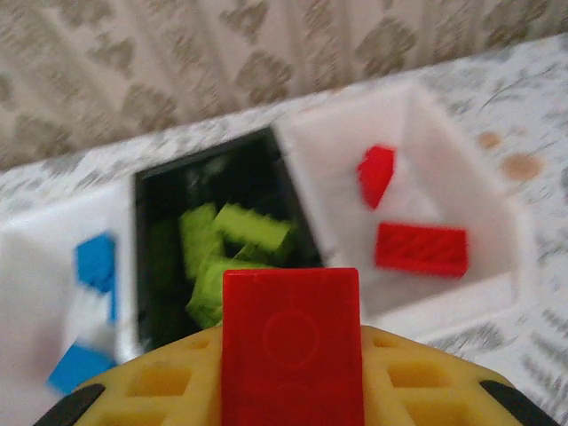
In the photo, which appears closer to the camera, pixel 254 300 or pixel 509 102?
pixel 254 300

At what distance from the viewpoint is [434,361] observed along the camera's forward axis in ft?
0.225

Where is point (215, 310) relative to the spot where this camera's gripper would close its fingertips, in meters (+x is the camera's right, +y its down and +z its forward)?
(-0.054, 0.037, 0.164)

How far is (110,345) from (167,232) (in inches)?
4.21

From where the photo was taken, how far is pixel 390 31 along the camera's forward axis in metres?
0.371

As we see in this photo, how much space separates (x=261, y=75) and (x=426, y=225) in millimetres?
253

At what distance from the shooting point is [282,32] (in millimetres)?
356

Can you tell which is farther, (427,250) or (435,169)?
(435,169)

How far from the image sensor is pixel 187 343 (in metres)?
0.079

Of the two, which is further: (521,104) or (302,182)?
(521,104)

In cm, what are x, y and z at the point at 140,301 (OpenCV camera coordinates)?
(-9.0, 5.5, 21.3)

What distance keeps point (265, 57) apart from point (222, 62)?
0.048 meters

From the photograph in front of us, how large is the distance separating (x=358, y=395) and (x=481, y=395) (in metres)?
0.021

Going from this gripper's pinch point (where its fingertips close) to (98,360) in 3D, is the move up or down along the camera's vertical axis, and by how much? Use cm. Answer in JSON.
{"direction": "down", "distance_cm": 7.1}

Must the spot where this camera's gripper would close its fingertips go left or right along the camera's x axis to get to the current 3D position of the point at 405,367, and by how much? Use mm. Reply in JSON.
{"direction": "right", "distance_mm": 23}

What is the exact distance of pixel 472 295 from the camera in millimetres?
213

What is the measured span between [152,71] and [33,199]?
8.11 inches

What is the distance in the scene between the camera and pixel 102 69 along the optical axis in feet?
1.192

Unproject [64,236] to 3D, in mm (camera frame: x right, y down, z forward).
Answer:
(-193, 21, 298)

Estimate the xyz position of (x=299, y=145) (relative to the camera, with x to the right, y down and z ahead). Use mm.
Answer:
(10, -54, 281)

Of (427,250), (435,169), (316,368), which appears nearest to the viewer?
(316,368)

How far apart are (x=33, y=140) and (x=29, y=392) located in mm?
312

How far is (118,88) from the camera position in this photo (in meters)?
0.384

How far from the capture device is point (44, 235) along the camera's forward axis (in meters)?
0.289

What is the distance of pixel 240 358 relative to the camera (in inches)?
2.60

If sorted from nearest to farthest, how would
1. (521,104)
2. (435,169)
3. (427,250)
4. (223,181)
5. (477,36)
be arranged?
1. (427,250)
2. (435,169)
3. (223,181)
4. (521,104)
5. (477,36)

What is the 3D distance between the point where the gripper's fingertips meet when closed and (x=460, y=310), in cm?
16.2
